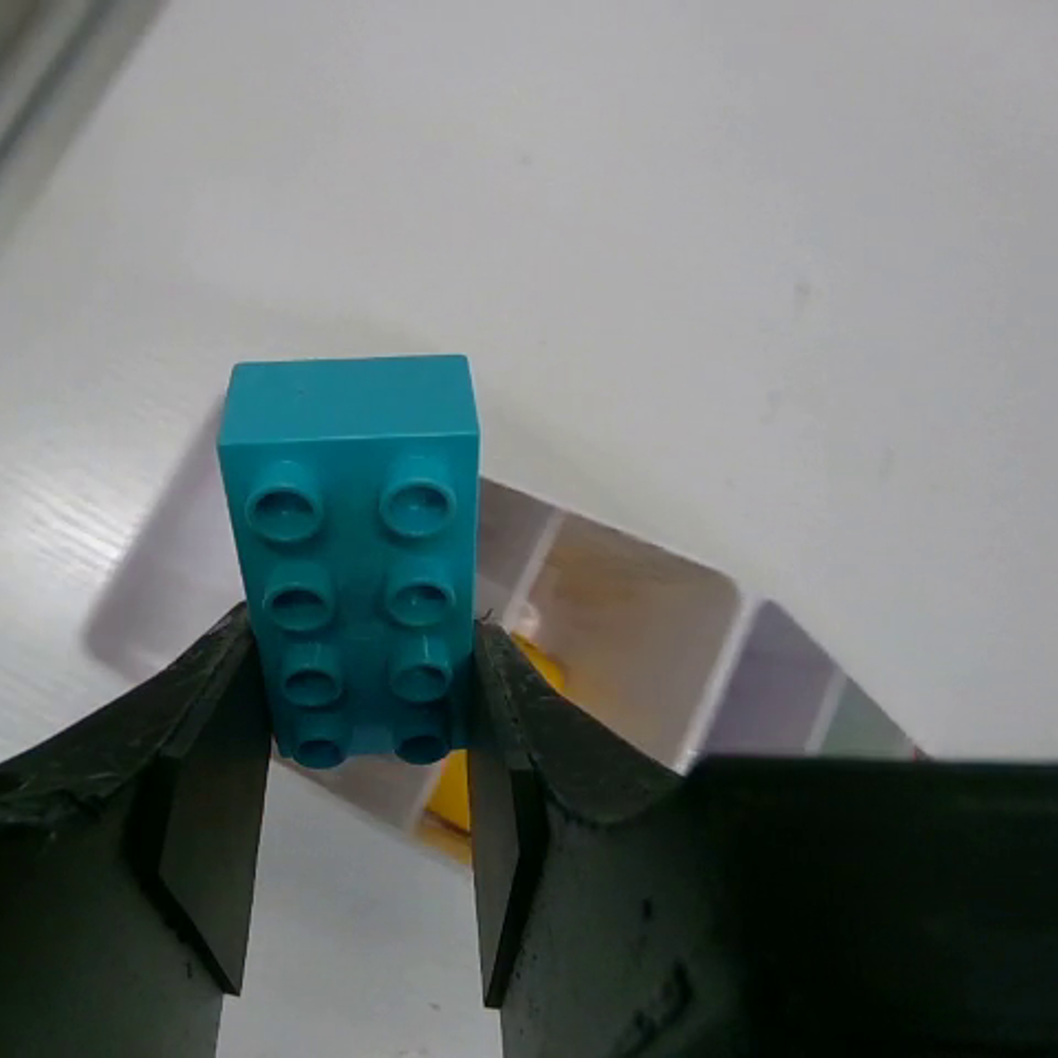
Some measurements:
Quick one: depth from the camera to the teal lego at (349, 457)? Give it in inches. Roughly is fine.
That's 4 inches.
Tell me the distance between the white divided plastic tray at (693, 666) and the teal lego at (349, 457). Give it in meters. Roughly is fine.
The distance is about 0.15 meters.
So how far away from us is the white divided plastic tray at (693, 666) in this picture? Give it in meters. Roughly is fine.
I'd estimate 0.22 meters.
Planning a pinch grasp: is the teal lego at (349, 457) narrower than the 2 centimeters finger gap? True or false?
False
